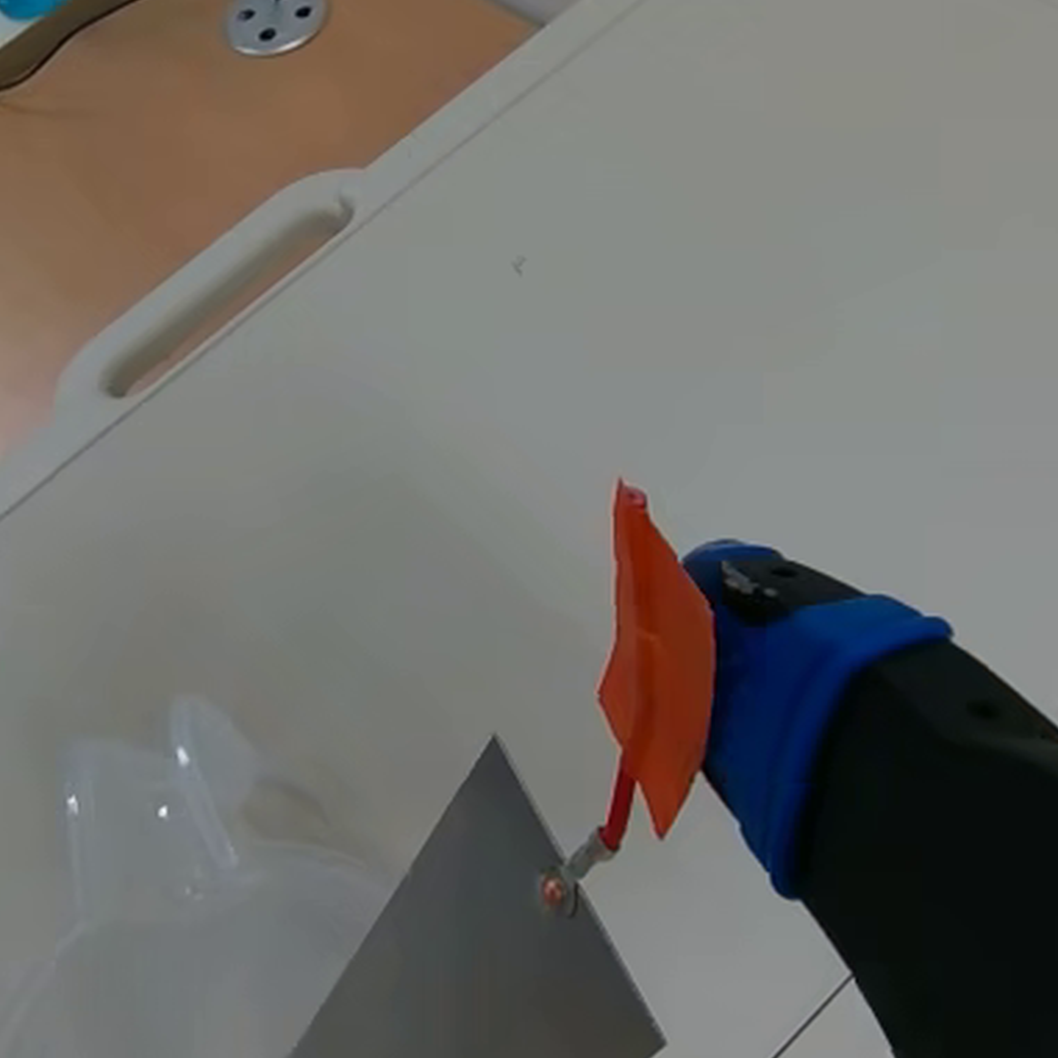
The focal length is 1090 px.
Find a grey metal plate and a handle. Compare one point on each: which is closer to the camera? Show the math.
Grey metal plate: pixel (481, 1017), depth ≈ 16.2 cm
Handle: pixel (309, 212), depth ≈ 38.8 cm
Depths: 16.2 < 38.8
Answer: grey metal plate
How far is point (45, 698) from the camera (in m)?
0.319
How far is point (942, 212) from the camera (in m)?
0.341
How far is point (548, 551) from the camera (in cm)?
31.5
